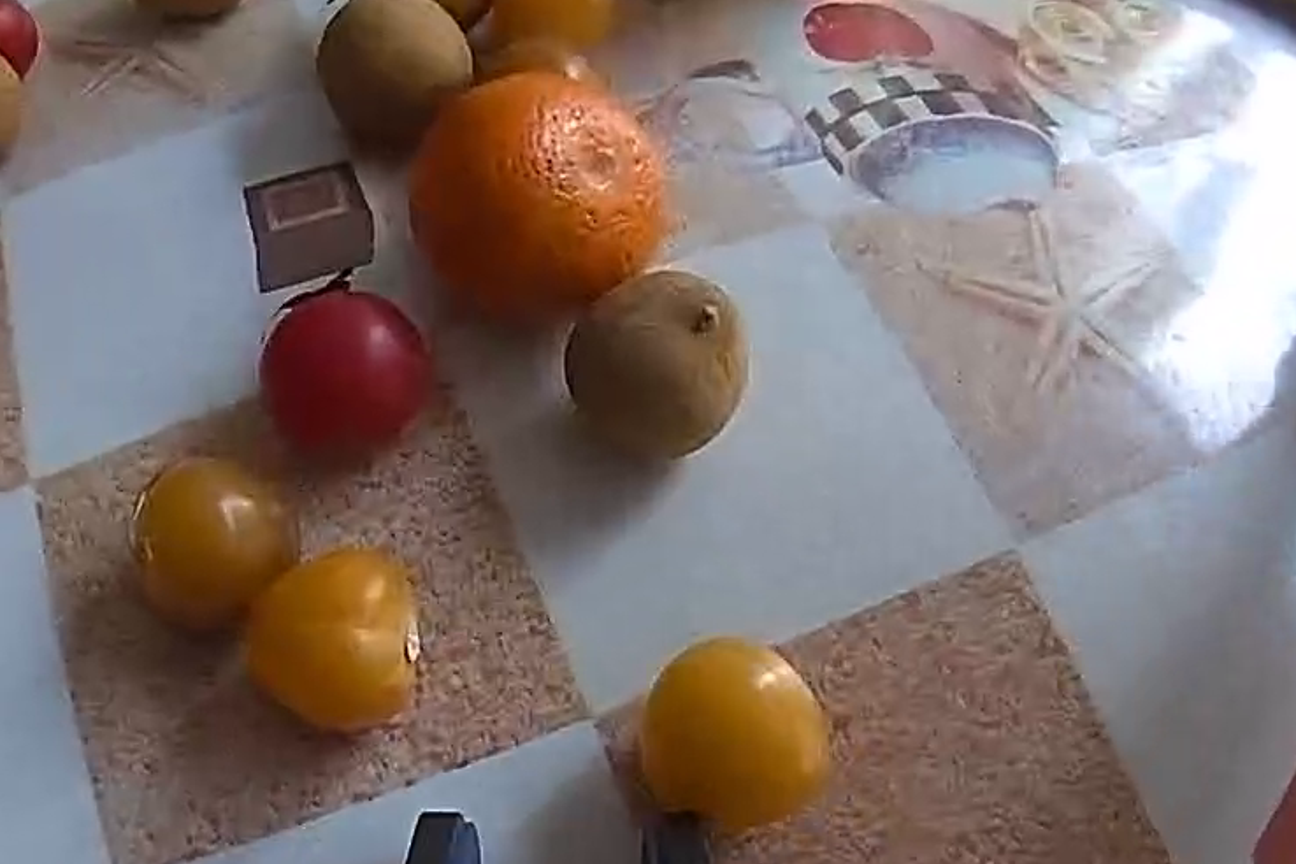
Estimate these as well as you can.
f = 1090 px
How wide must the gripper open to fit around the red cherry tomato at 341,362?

About 23 mm.

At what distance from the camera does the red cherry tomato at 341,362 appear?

About 138 mm.

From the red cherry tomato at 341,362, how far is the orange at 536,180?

About 35 mm.

